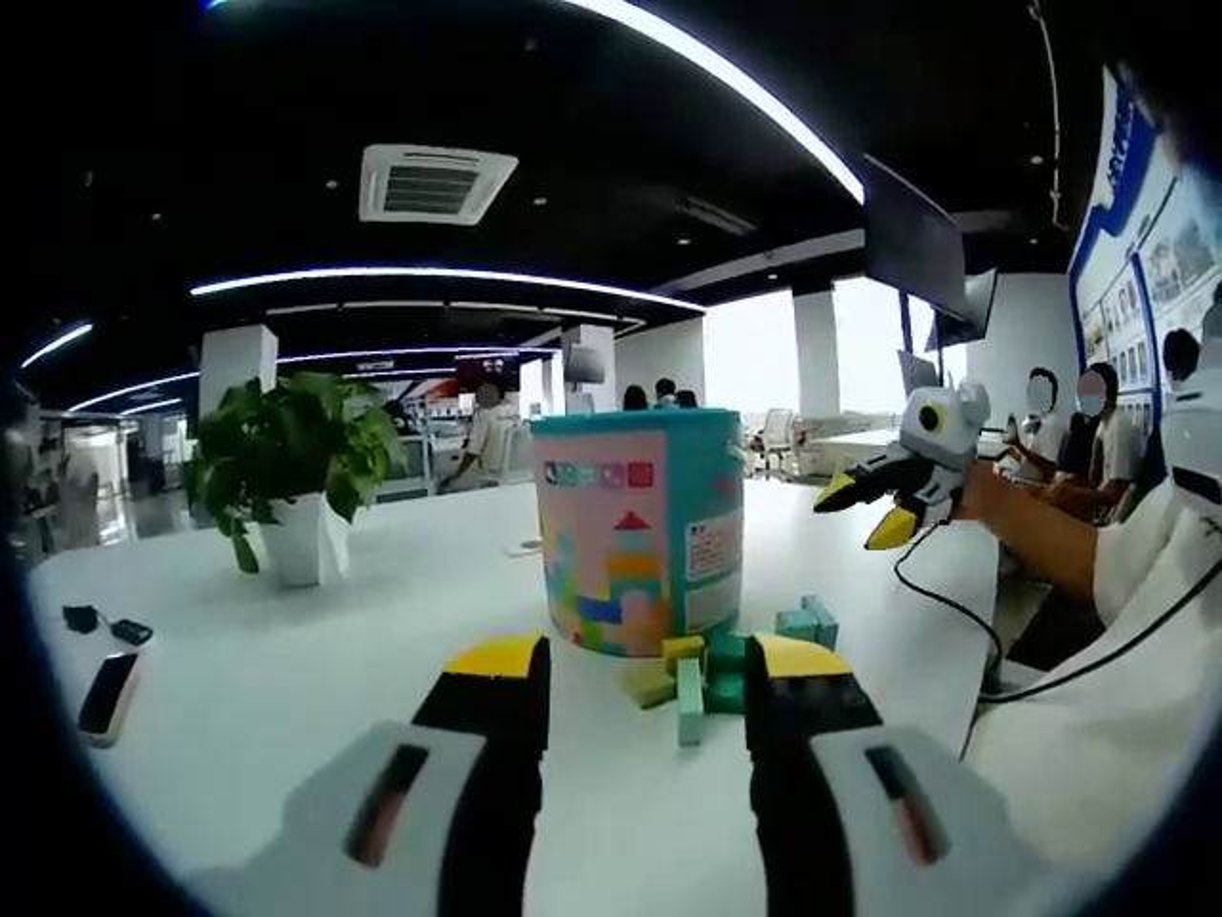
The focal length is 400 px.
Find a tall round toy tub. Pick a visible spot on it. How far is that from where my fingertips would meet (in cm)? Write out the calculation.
Where the fingertips would meet: pixel (628, 621), depth ≈ 12.4 cm
Tall round toy tub: pixel (638, 486), depth ≈ 29.5 cm
Forward = object depth - fingertip depth = 29.5 - 12.4 = 17.1 cm
Right of the fingertips ≈ 0.4 cm
Down from the fingertips ≈ -3.5 cm
Distance = sqrt(forward^2 + right^2 + down^2) = sqrt(17.1^2 + 0.4^2 + (-3.5)^2) = 17.5 cm
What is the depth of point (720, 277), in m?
4.839
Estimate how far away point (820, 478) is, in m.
4.314
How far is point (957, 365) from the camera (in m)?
3.370
